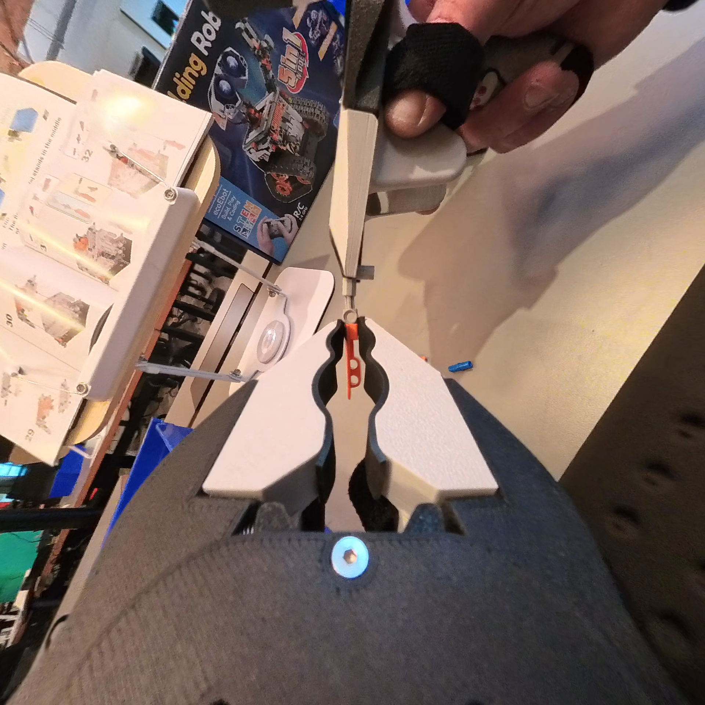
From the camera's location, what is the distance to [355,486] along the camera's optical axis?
23.7cm

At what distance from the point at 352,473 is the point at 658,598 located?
0.18 meters

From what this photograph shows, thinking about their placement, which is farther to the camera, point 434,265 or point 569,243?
point 434,265

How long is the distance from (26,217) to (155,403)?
9.792 feet

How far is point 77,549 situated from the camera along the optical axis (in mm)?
1862

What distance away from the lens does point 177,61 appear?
1.078 ft

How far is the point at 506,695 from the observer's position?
37 millimetres

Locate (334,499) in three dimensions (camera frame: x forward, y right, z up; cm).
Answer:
(25.0, -1.5, -12.4)

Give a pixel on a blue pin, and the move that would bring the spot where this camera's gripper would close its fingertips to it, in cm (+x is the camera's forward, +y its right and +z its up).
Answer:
(460, 366), offset (4.8, 7.3, -2.5)

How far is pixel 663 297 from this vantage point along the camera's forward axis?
14.2 cm

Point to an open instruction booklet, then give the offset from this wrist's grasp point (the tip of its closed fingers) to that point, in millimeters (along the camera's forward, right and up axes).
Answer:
[87, 213], offset (121, -244, 112)

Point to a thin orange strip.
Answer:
[351,360]

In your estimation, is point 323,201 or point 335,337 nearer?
point 335,337

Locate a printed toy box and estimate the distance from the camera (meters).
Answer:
(263, 114), 0.392 meters

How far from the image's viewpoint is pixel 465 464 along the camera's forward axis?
6.8 cm

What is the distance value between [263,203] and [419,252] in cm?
28.6

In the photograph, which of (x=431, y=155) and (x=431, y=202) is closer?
(x=431, y=155)

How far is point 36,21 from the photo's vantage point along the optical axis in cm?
401.0

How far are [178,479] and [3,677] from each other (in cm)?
282.2

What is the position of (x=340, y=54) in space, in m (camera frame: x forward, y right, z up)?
(0.412, -0.016, 0.416)

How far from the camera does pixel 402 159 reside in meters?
0.13
